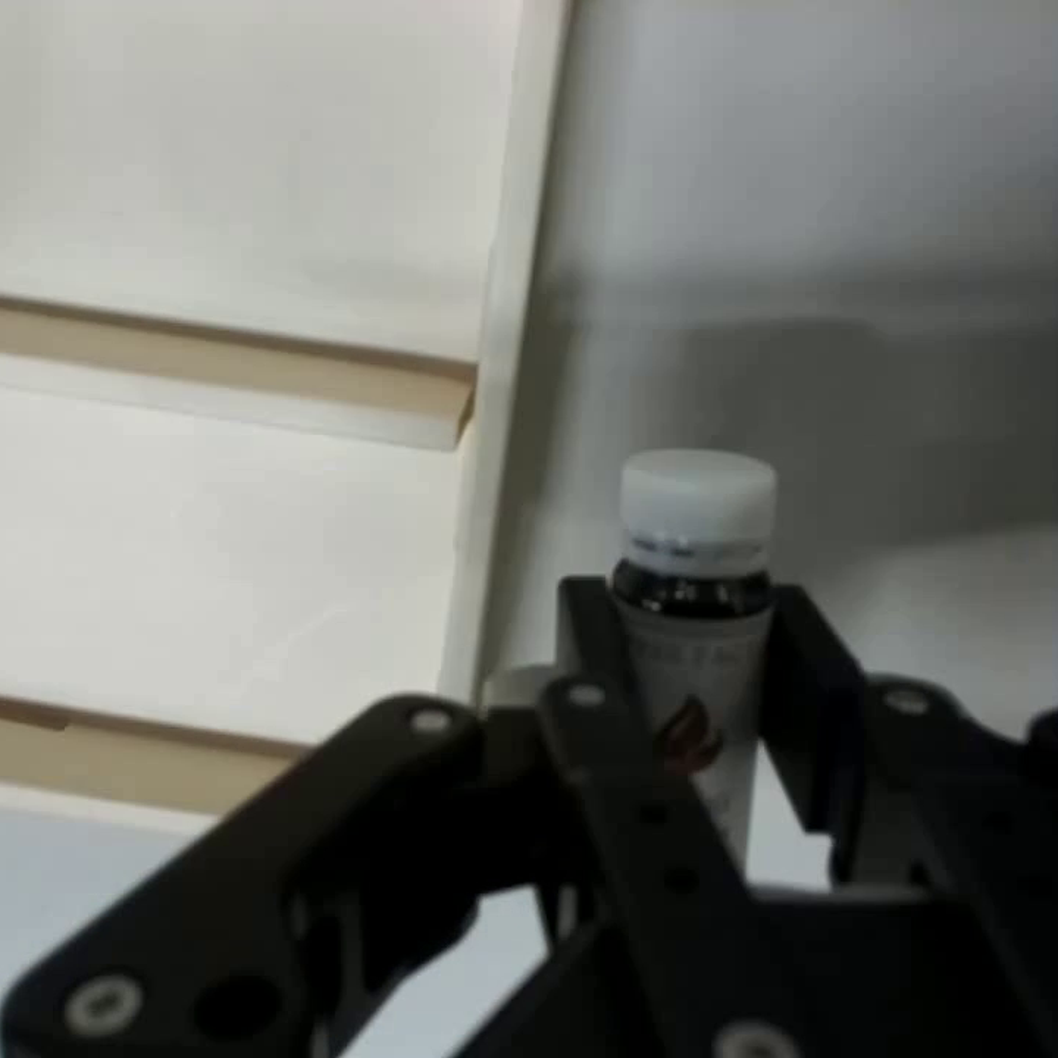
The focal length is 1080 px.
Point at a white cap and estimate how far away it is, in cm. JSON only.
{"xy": [694, 494], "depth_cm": 15.6}
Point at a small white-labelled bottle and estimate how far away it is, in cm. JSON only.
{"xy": [694, 592], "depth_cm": 15.8}
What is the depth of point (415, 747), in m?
0.115
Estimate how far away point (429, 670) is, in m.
0.224
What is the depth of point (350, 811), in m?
0.104
